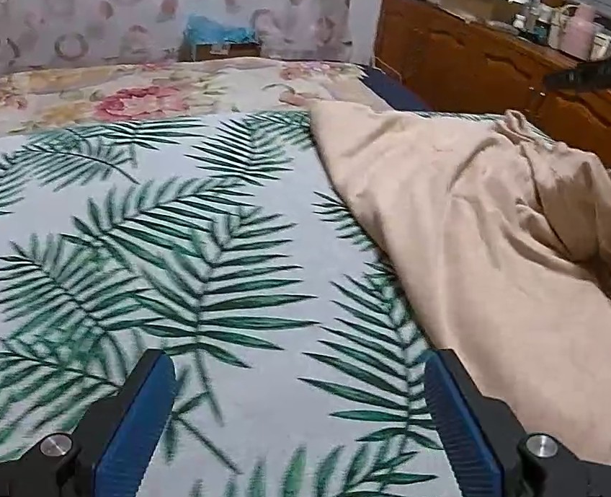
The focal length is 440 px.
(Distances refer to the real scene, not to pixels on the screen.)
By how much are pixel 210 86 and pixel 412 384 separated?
115.9 cm

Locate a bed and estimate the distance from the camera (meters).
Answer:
[35,223], 0.237 meters

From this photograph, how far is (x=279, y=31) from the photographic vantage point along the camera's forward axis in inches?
76.61

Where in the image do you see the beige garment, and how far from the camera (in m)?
[489, 252], 0.274 m

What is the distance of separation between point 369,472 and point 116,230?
18.7 cm

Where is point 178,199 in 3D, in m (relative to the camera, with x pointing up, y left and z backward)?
(0.031, 0.081, -0.276)

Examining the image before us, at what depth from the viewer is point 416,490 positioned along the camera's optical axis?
0.495 ft

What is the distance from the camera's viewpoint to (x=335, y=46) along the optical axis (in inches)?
82.35

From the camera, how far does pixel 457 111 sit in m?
1.755

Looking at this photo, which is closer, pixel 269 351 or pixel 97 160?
pixel 269 351

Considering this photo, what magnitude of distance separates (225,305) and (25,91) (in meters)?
1.190

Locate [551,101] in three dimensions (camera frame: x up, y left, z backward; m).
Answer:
(0.502, -0.843, -1.308)

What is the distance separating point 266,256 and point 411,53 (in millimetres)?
2001

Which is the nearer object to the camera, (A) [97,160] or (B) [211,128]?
(A) [97,160]

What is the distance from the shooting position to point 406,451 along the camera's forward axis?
165 millimetres

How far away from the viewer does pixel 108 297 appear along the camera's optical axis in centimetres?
20.5

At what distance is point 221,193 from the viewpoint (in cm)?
28.6

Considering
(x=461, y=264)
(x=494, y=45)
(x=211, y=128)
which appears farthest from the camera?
(x=494, y=45)

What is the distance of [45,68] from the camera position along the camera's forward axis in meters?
1.607
